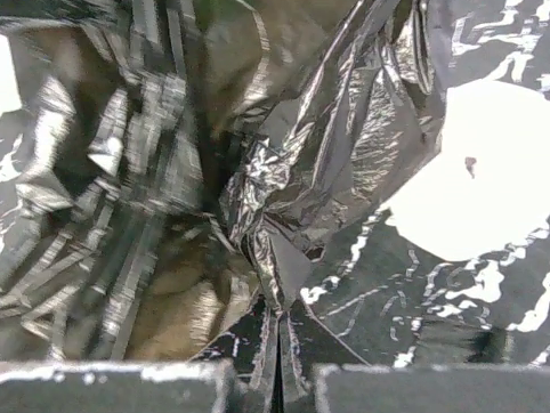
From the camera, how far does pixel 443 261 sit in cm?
43.4

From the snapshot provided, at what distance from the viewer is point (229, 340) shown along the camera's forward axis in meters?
0.09

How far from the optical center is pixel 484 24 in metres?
0.48

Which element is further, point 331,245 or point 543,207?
point 331,245

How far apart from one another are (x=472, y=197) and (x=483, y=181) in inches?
0.66

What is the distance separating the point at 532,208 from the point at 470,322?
5.08 inches

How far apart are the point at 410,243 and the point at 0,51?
41.4 cm

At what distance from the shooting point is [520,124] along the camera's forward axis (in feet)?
1.14

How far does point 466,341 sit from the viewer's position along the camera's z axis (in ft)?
1.36

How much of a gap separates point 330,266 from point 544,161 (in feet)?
0.68

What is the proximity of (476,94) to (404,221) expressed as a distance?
0.13m

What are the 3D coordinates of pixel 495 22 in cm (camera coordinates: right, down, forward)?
(23.4, -19.5, 47.7)

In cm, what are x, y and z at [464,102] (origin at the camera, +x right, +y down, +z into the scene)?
(14.9, -8.2, 35.1)

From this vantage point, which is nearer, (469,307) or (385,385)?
(385,385)

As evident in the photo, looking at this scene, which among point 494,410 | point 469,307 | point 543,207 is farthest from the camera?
point 469,307

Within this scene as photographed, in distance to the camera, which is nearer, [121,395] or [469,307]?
[121,395]

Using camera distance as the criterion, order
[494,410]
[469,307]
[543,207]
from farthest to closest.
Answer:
[469,307], [543,207], [494,410]

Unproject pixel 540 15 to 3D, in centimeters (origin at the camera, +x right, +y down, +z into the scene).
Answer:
(28.1, -20.2, 47.5)

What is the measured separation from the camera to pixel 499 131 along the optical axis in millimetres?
349

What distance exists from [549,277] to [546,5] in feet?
0.95

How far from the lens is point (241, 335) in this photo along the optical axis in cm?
9.6

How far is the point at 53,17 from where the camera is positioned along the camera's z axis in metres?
0.14

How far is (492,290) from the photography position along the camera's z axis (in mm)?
424
